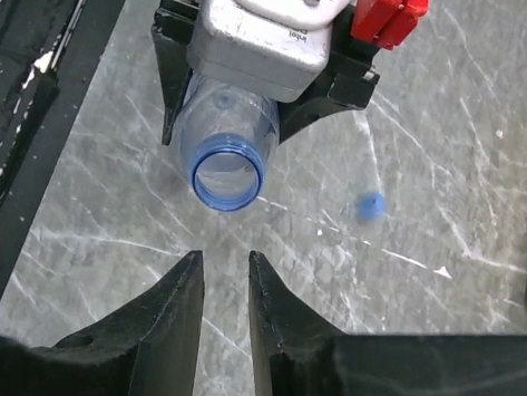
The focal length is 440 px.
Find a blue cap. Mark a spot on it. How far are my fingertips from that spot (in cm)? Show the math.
Where the fingertips would meet: at (224, 262), depth: about 14.9 cm
Blue cap: at (371, 208), depth: about 46.3 cm
Ahead = object depth - fingertip depth = 46.3 - 14.9 = 31.4 cm
Right of the fingertips: about 14.4 cm
Down from the fingertips: about -1.9 cm
Total distance = sqrt(ahead^2 + right^2 + down^2) = sqrt(31.4^2 + 14.4^2 + (-1.9)^2) = 34.6 cm
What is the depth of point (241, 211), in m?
0.421
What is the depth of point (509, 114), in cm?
51.5
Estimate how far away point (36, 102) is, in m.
0.371
